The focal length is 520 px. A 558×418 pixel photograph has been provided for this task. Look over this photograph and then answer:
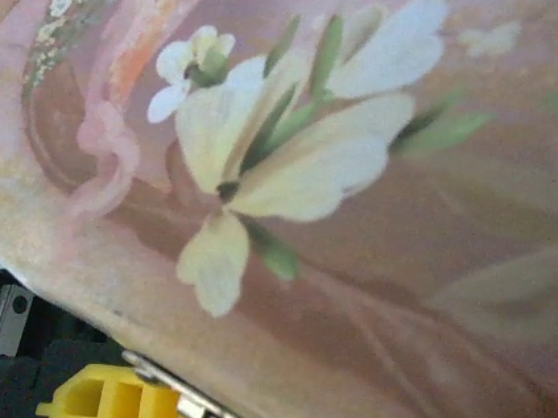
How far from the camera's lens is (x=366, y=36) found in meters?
0.083

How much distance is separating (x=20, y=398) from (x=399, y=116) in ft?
0.436

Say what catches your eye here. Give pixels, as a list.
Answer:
- box (404, 170)

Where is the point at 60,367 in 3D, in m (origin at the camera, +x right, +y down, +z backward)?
(-0.064, 0.046, -0.148)

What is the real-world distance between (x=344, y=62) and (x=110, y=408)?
0.376 ft

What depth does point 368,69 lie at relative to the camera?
80 millimetres

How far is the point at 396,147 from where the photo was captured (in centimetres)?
7.3

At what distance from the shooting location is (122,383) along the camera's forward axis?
0.145 m

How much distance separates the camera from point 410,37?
0.259ft

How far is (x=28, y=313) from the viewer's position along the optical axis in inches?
6.95

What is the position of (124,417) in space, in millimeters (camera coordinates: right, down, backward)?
(-44, 59, -142)

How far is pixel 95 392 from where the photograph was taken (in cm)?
14.7

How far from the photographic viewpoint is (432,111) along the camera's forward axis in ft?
0.238
